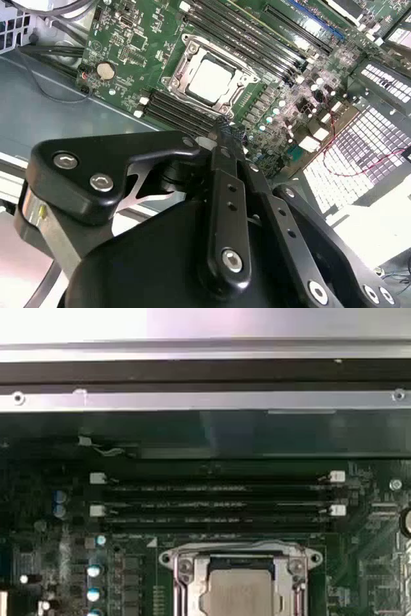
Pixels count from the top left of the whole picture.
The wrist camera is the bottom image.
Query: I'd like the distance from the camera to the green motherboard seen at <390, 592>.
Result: Estimated at 31.7 centimetres.
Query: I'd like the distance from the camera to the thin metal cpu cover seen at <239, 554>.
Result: Estimated at 32.2 centimetres.
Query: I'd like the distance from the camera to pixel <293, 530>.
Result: Estimated at 32.2 centimetres.
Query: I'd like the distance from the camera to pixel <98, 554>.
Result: Estimated at 33.0 centimetres.
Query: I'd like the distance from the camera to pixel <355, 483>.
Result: Estimated at 32.6 centimetres.
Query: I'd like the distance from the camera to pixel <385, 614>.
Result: Estimated at 31.6 centimetres.
